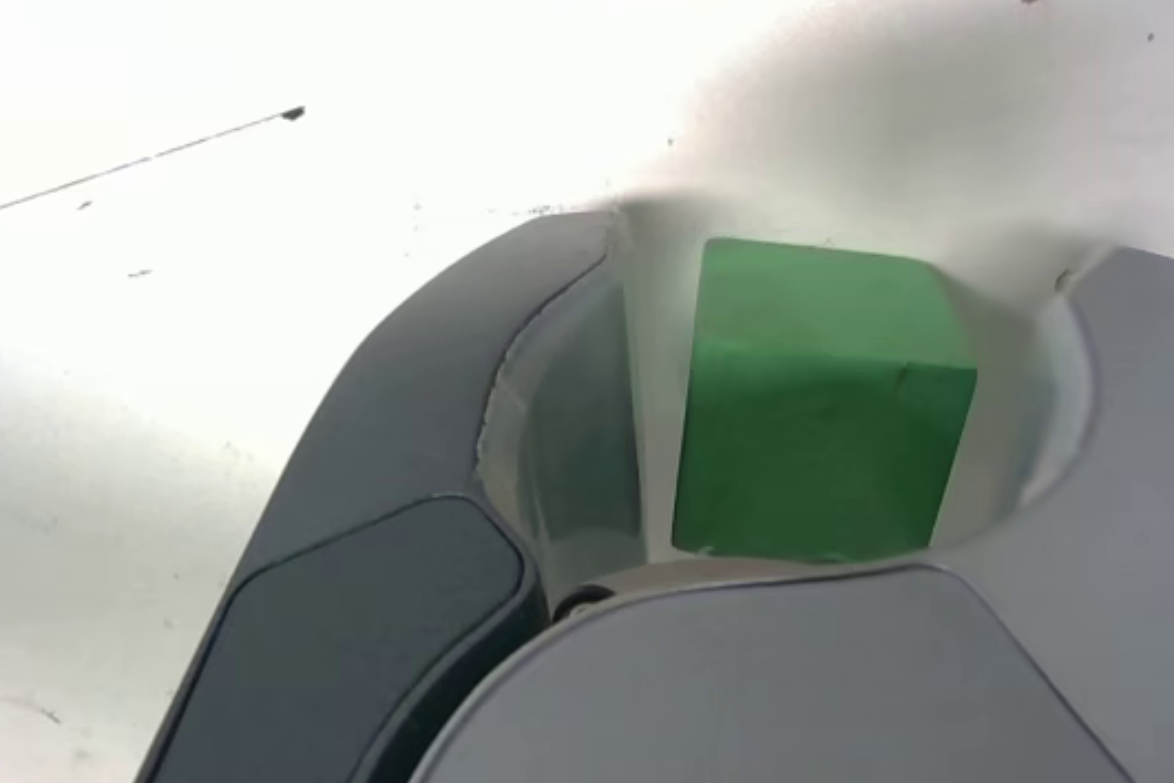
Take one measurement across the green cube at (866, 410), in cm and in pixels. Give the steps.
Real size ≈ 3.8 cm
Endpoints: (689, 392), (963, 421)
Size in the image = √((963 − 689)² + (421 − 392)²) = 276 px
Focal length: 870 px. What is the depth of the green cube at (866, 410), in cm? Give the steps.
Depth = focal length × real size / size in the image = 870 × 3.8 / 276 = 12.0 cm
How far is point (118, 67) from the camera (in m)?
0.16
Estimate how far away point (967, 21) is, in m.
0.14
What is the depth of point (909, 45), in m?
0.14
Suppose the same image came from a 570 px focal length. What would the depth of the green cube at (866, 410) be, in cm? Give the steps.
Depth = focal length × real size / size in the image = 570 × 3.8 / 276 = 7.8 cm
